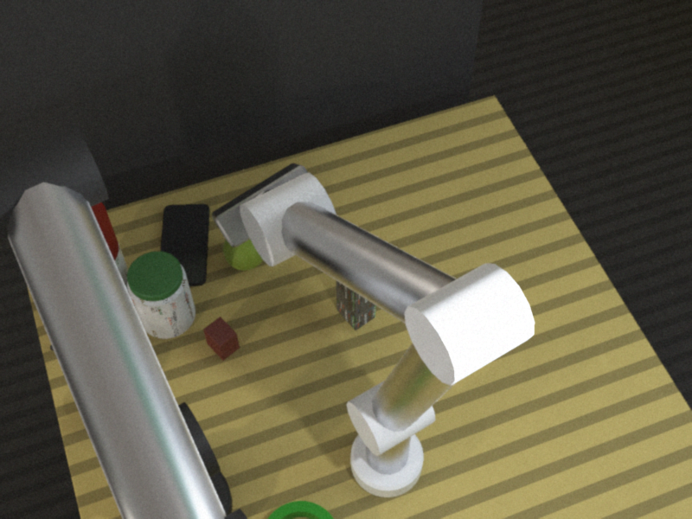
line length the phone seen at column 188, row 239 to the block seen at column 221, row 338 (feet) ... 0.7
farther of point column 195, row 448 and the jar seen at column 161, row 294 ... jar seen at column 161, row 294
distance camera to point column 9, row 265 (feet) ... 7.5
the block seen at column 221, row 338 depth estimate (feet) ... 4.6
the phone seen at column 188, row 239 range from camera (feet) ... 5.1
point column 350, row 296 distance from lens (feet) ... 4.6
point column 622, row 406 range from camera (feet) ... 4.6
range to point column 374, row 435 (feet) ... 3.8
